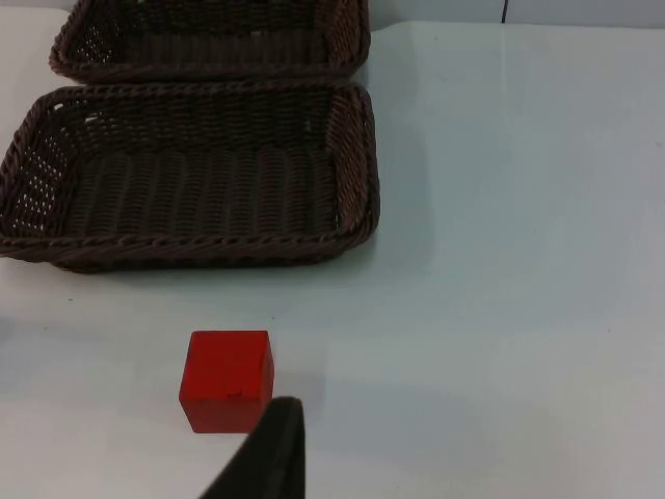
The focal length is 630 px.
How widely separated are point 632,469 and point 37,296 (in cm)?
43.1

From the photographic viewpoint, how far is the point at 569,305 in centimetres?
46.3

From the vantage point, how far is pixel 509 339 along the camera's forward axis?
0.446 metres

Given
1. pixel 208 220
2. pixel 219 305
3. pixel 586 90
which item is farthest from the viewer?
pixel 586 90

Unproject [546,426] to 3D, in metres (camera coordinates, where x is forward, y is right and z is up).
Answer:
(0.404, 0.136, -0.101)

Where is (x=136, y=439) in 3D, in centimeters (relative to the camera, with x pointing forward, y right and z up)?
(41.2, -12.5, -11.1)

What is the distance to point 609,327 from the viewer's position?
44.9cm

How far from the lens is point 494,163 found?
0.563 metres

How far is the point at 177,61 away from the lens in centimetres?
66.5

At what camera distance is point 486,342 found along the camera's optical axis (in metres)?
0.446

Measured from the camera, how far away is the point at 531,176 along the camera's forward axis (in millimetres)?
551

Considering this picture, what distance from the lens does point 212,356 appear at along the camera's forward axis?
0.393m

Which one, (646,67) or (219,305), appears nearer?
(219,305)

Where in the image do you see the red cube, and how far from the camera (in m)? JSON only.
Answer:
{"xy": [225, 378], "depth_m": 0.383}

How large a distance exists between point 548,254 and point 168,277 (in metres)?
0.296

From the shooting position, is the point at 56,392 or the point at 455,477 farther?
the point at 56,392

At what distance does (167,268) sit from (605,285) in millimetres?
333

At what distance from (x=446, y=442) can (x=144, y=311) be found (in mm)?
238
